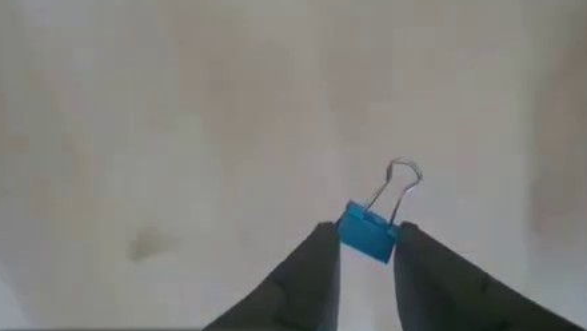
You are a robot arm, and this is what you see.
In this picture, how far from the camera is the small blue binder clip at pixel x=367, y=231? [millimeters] 98 millimeters
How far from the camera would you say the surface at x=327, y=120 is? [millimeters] 182 millimeters
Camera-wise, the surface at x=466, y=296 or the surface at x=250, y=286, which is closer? the surface at x=466, y=296
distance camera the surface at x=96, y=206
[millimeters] 174 millimeters
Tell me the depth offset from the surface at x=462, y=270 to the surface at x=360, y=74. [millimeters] 102 millimeters
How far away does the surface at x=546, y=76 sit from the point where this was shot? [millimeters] 197 millimeters
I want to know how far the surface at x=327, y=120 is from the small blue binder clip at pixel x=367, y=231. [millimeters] 91 millimeters
